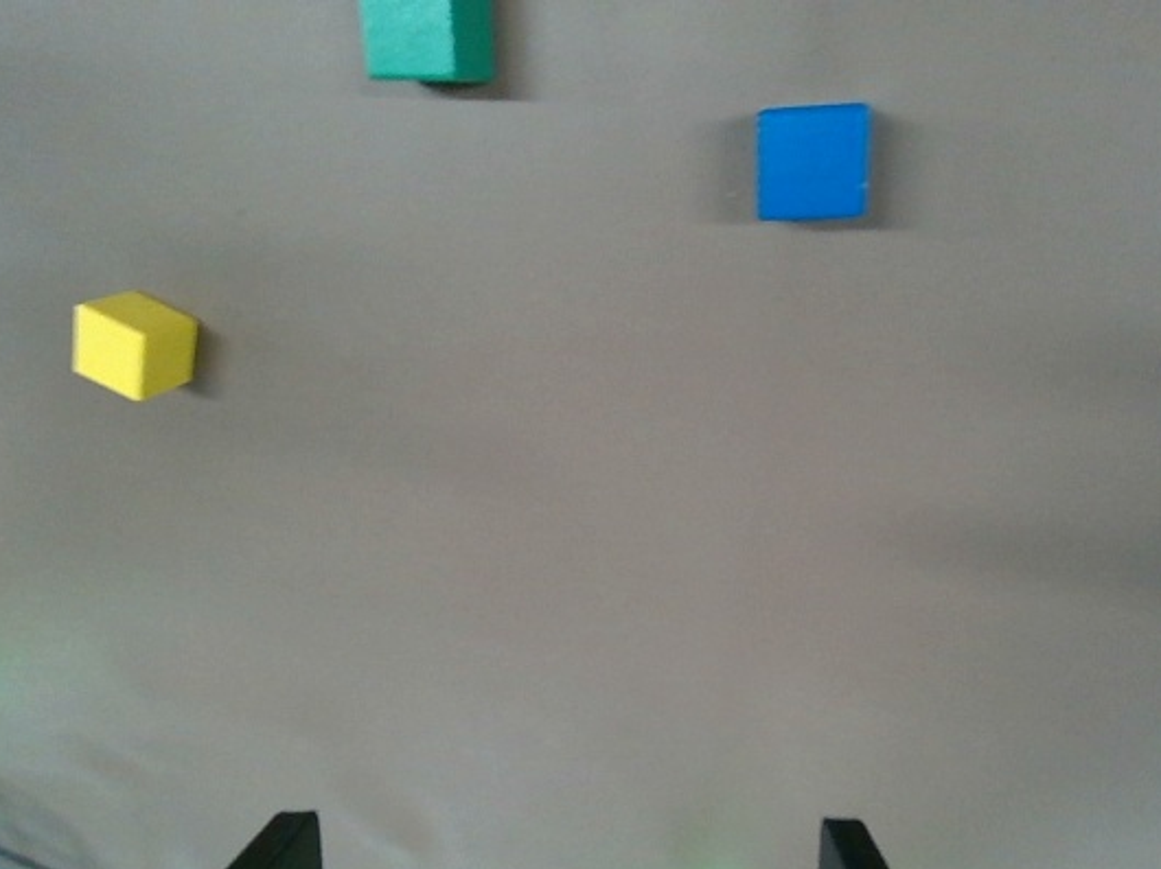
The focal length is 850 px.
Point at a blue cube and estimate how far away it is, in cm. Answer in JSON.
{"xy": [813, 147], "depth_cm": 39.2}
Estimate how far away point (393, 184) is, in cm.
49.7
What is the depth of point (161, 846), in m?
0.850
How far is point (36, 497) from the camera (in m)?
0.680
